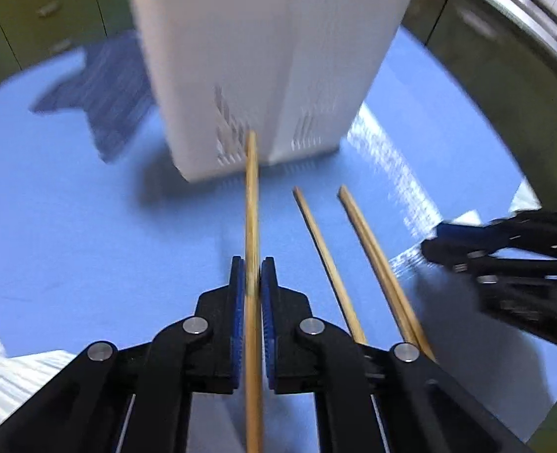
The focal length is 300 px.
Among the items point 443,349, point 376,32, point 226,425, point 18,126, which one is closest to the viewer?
point 376,32

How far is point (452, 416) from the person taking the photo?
4.8 centimetres

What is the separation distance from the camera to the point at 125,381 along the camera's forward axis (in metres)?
0.06

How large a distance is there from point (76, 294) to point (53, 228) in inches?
2.24

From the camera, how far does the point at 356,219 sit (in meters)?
0.22

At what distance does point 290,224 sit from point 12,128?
29.8 cm

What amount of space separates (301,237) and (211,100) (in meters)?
0.11

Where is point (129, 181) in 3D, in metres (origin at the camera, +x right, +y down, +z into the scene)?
(-0.114, -0.033, 0.210)

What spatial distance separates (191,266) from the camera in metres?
0.19

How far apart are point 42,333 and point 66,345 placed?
2.3cm

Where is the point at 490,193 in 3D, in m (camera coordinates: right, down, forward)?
(0.221, -0.026, 0.258)

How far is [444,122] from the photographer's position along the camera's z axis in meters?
0.29

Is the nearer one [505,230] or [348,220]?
[505,230]

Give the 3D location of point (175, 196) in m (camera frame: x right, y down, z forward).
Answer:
(-0.075, -0.021, 0.211)

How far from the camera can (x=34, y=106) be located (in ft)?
0.74

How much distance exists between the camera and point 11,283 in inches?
6.43

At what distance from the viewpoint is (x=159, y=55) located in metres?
0.11

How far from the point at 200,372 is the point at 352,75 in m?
0.17

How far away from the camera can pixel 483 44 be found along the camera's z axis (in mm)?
478

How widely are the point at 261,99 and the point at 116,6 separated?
1545mm

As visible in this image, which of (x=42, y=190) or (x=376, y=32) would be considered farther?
(x=42, y=190)

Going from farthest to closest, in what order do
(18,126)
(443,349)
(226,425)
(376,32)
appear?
(18,126) > (443,349) > (226,425) > (376,32)

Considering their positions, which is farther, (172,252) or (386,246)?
(386,246)
